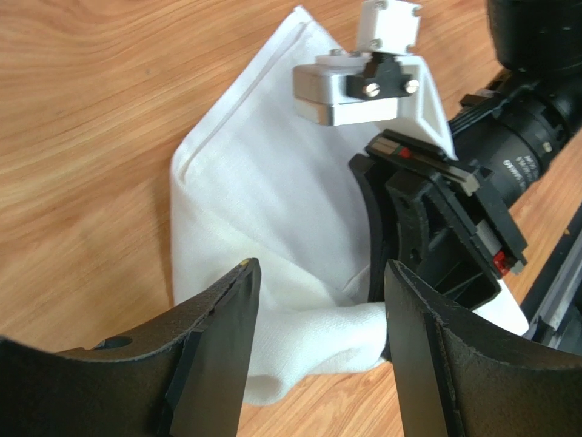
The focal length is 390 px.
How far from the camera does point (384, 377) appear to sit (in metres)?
0.26

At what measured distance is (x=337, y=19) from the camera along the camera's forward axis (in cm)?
31.3

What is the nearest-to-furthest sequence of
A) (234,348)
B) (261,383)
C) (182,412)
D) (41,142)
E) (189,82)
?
(182,412) → (234,348) → (261,383) → (41,142) → (189,82)

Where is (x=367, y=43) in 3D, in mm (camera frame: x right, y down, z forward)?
(30, -69, 153)

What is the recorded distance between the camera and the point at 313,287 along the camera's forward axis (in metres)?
0.25

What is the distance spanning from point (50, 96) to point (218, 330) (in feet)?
0.60

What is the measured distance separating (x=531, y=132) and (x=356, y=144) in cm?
12.6

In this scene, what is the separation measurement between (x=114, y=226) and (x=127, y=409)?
173 mm

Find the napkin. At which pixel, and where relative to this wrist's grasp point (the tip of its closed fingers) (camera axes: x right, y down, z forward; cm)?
[259, 182], offset (-3.1, -4.3, 10.4)

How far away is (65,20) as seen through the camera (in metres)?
0.22

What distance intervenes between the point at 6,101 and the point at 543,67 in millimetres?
262

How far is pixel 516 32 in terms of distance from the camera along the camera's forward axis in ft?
0.56

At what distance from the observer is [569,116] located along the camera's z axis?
0.19 m

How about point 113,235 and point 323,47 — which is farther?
point 323,47

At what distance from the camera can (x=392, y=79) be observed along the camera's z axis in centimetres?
15.9

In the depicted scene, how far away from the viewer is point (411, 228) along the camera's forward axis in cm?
19.5

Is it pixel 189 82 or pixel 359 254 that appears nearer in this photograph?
pixel 189 82

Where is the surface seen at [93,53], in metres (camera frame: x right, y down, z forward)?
(-0.109, -0.091, 0.227)
